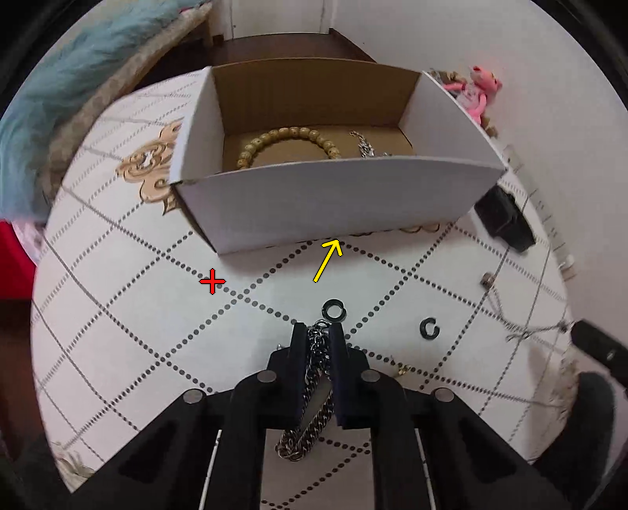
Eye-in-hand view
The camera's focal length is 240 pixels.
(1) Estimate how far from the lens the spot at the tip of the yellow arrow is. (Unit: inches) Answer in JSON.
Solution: {"result_in": 6.1}
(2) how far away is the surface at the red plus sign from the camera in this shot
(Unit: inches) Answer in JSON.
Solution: {"result_in": 5.4}
